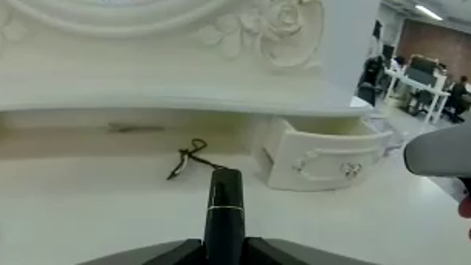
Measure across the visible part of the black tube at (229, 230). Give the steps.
Actual size ≈ 1.9 cm
Edge pixels: (205, 230), (244, 231)
Size in pixels = sqrt((244 - 205)^2 + (231 - 230)^2) = 39 px
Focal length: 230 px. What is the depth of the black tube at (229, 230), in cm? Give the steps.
Depth = focal length * actual size / size in pixels = 230 * 1.9 / 39 = 11.2 cm
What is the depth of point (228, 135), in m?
0.369
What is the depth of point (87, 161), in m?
0.264
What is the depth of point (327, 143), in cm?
24.1
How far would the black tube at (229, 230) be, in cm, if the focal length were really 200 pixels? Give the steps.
Depth = focal length * actual size / size in pixels = 200 * 1.9 / 39 = 9.7 cm
